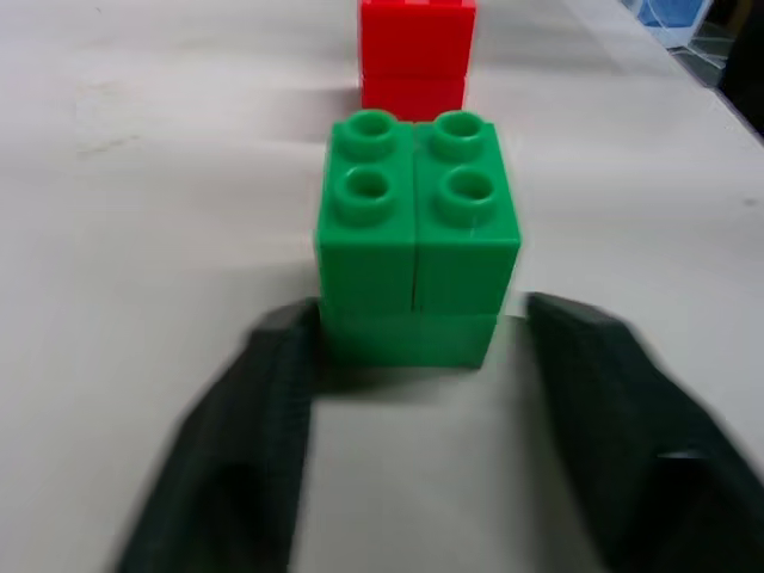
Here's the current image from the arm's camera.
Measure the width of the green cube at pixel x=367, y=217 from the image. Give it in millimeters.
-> 16 millimeters.
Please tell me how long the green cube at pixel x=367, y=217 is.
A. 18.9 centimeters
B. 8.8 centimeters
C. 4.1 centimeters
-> C. 4.1 centimeters
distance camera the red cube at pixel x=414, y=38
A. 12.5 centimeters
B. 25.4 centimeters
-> A. 12.5 centimeters
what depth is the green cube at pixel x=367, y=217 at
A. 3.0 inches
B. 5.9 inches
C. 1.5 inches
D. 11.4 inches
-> A. 3.0 inches
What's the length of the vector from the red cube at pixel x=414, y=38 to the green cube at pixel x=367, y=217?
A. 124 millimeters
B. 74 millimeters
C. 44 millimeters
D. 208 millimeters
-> B. 74 millimeters
